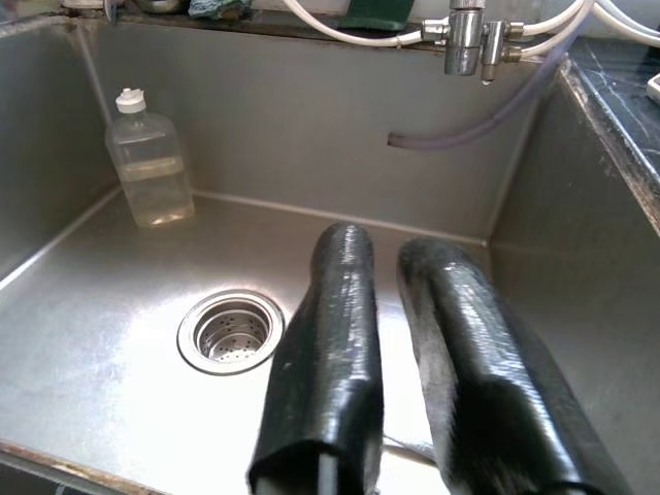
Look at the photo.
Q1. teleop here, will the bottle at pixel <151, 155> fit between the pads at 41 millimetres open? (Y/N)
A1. N

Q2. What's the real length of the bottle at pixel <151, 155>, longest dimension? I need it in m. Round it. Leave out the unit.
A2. 0.17

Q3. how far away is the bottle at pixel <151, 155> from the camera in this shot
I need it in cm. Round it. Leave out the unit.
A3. 47

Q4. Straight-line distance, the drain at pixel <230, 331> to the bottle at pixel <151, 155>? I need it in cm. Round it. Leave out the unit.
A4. 22

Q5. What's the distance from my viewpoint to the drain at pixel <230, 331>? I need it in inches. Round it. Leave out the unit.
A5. 17

